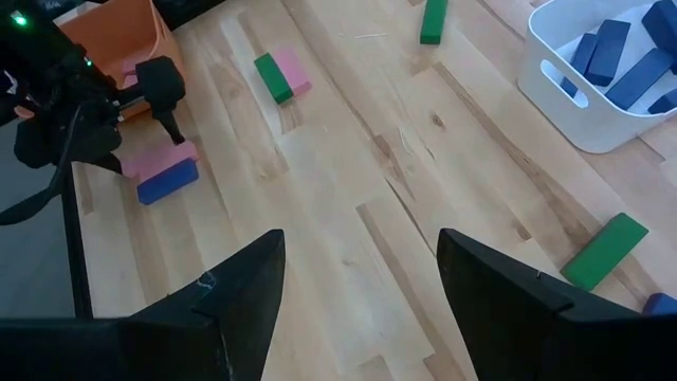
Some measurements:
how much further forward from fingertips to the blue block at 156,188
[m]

0.293m

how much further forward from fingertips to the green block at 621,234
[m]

0.163m

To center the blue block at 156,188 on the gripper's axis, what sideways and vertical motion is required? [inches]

9.1in to the left, 3.6in down

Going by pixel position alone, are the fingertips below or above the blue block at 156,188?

below

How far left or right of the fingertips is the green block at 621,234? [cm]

23.2cm to the right

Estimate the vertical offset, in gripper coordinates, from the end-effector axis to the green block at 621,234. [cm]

8.3cm down

